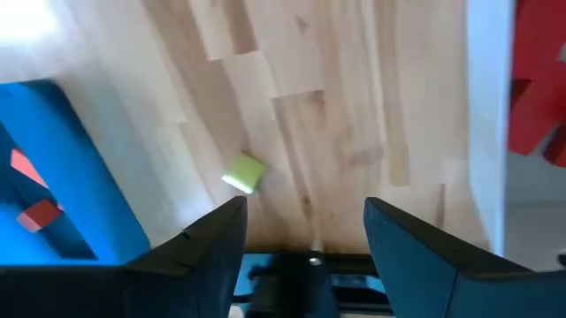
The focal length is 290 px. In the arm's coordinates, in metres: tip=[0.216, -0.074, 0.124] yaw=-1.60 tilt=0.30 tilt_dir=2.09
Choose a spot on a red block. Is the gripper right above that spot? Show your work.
Red block: pixel (42, 213)
Spot straight below the gripper: (342, 103)
Offset right in the image ≈ -0.374 m
Offset up in the image ≈ -0.166 m
Image right, in the arm's axes = (cos(yaw), sin(yaw)) = (cos(-1.60), sin(-1.60)) = (-0.029, -1.000)
Image up, in the arm's axes = (-sin(yaw), cos(yaw)) = (1.000, -0.029)
Move = offset right · image right + offset up · image up = -0.374 · (-0.029, -1.000) + (-0.166) · (1.000, -0.029) = (-0.155, 0.379) m
Goal = tip + move = (0.216, -0.074) + (-0.155, 0.379) = (0.061, 0.305) m
Length of the move = √((-0.155)² + 0.379²) = 0.409 m
Lined up (within 0.02 m)? 0.409 ≥ 0.02, so no
